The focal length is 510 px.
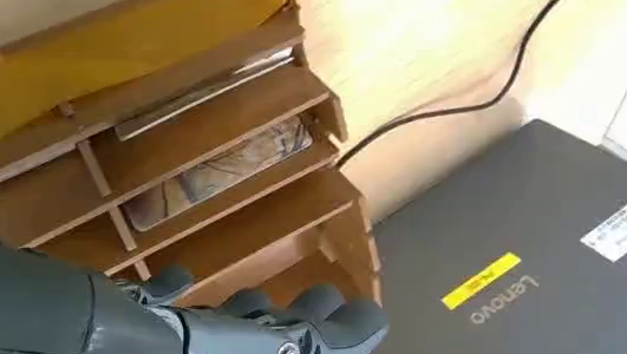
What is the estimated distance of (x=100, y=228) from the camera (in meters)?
0.203

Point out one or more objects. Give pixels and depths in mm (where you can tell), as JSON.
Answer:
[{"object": "box", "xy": [103, 56]}, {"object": "pale card", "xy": [202, 98]}, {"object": "patterned card", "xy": [219, 169], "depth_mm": 223}]

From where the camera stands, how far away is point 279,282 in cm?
31.2

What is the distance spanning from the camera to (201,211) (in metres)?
0.215

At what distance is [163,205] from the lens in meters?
0.210

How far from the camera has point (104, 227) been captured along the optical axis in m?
0.204

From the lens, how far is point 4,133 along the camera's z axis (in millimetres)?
171
